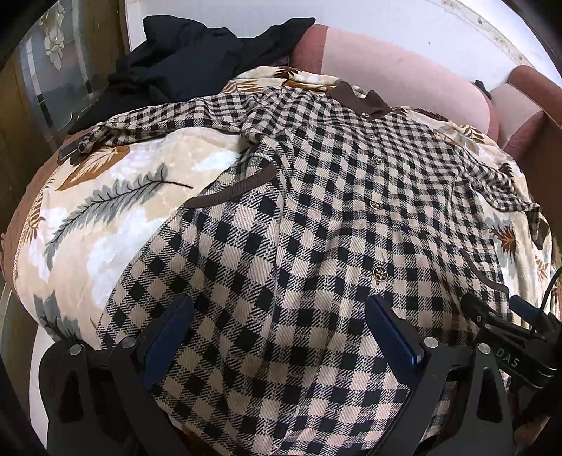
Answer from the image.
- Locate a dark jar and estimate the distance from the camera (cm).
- not found
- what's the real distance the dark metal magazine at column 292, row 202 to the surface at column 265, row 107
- not in the image
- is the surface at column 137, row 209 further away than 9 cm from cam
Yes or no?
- yes
